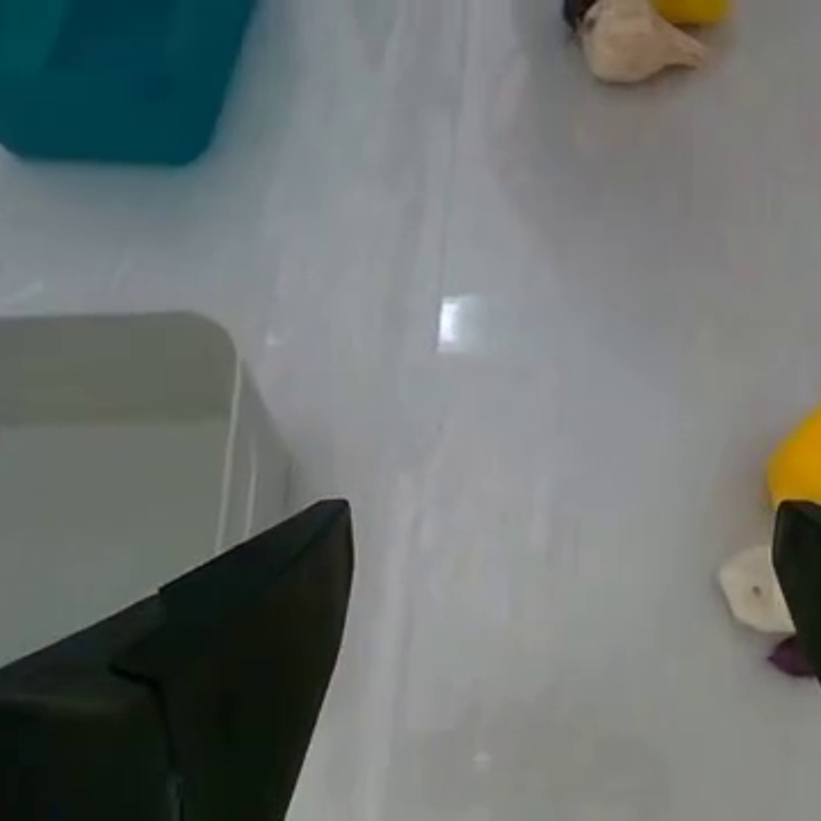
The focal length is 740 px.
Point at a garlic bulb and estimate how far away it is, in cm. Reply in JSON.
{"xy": [635, 44], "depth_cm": 36.7}
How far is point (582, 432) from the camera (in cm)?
31.5
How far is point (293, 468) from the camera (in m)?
0.312
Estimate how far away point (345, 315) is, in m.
0.341
